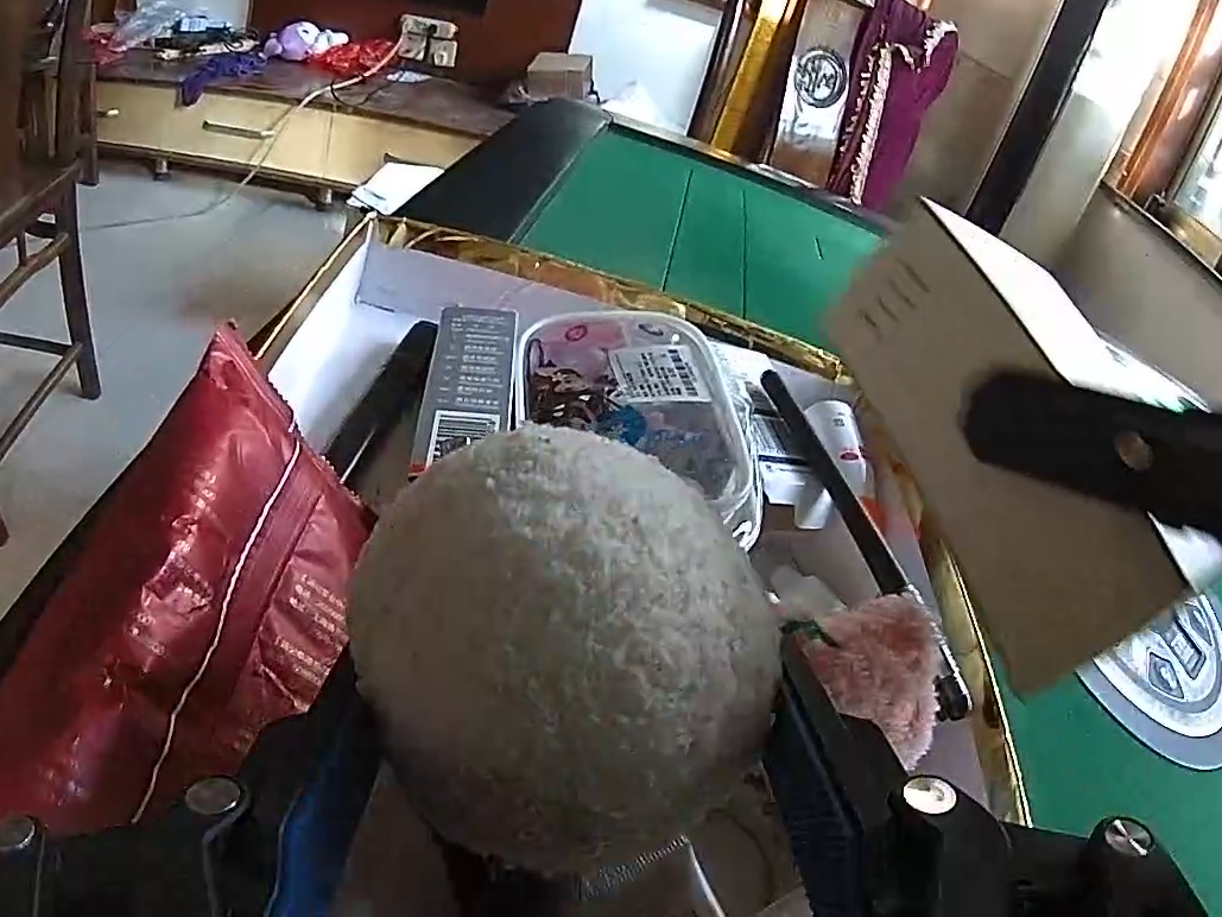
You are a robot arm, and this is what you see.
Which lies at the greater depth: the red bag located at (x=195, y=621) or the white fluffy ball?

The red bag

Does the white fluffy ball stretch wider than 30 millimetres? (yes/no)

Yes

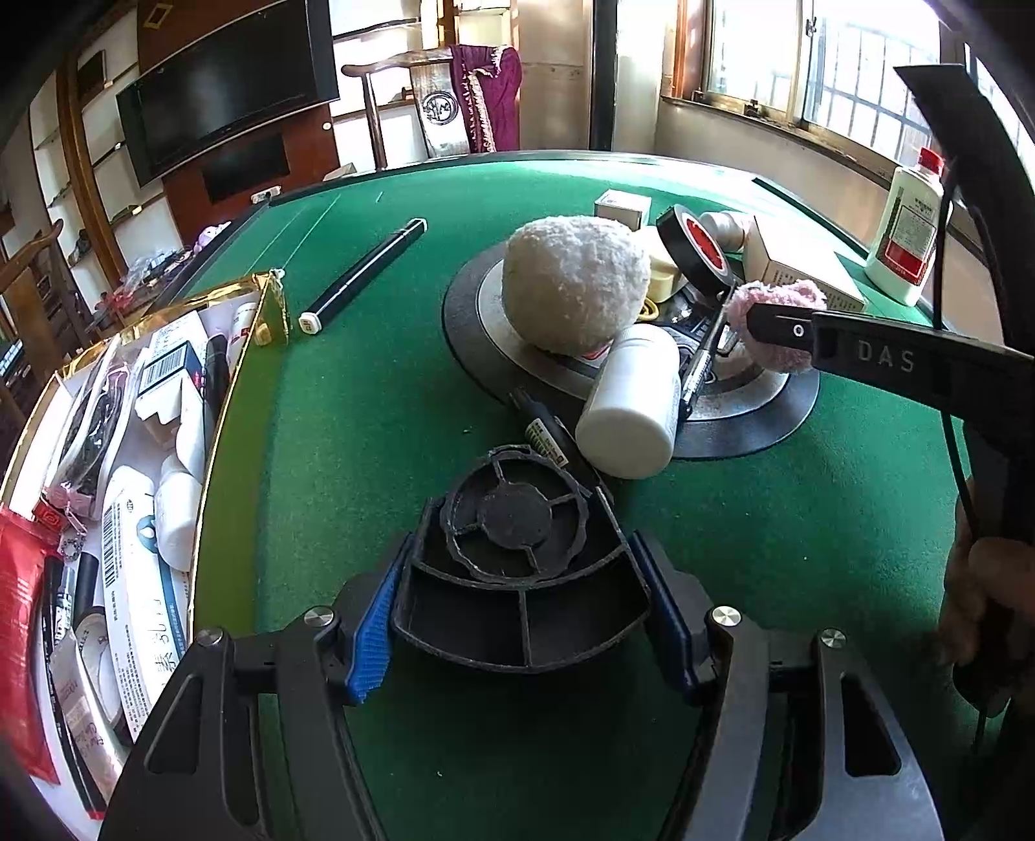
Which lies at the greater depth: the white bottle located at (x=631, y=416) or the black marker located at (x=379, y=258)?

The black marker

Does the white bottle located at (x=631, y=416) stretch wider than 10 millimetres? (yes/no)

Yes

